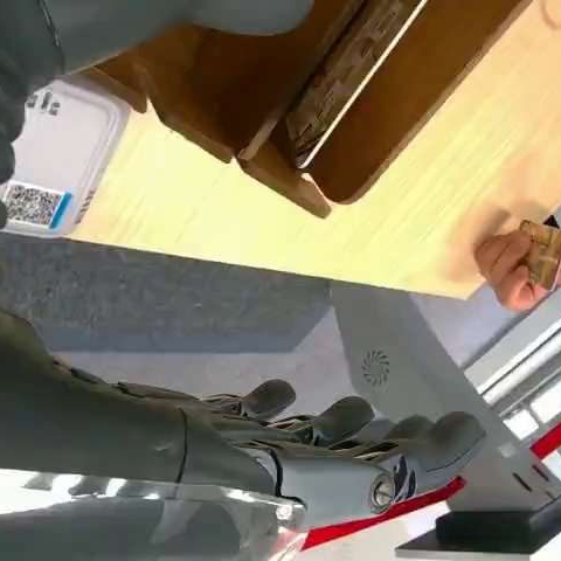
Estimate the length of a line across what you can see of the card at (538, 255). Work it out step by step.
Actual size ~ 6.1 cm
Endpoints: (532, 283), (545, 225)
Size in the image = sqrt((545 - 532)**2 + (283 - 225)**2) = 59 px
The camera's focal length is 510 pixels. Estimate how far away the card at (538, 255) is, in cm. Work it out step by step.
Depth = focal length * actual size / size in the image = 510 * 6.1 / 59 = 52.7 cm
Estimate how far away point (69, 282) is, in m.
1.30
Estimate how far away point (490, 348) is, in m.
3.42
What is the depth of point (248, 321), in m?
1.84
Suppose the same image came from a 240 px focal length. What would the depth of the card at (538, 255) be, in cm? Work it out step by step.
Depth = focal length * actual size / size in the image = 240 * 6.1 / 59 = 24.8 cm
